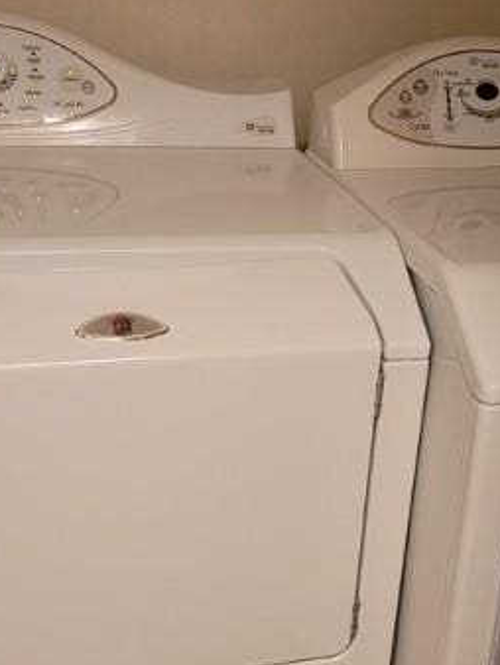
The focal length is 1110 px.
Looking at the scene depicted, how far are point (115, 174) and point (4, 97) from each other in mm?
198

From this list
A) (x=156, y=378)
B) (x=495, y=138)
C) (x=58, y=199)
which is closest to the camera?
(x=156, y=378)

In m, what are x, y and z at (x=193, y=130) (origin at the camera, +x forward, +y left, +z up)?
(1.66, 0.08, 0.28)

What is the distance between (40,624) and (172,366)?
1.11ft

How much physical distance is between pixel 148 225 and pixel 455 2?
87cm

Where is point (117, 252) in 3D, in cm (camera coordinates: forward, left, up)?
(126, 15, 8)

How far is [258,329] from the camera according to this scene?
121 centimetres

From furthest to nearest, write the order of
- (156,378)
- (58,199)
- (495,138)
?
1. (495,138)
2. (58,199)
3. (156,378)

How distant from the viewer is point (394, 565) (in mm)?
1345

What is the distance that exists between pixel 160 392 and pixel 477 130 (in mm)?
765

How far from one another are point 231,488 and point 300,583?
0.16 m

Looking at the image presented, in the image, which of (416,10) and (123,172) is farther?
(416,10)

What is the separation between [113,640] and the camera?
127cm

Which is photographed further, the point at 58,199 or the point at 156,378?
the point at 58,199

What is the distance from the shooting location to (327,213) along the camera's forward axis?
4.66 feet

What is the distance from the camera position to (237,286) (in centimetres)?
126

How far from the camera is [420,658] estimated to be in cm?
134

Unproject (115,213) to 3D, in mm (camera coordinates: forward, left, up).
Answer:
(1366, 160, 138)

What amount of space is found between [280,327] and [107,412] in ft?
0.69

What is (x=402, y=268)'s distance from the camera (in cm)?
131

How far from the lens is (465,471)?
3.92 feet

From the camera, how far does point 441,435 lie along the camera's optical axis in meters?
1.26

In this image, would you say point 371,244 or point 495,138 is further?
point 495,138
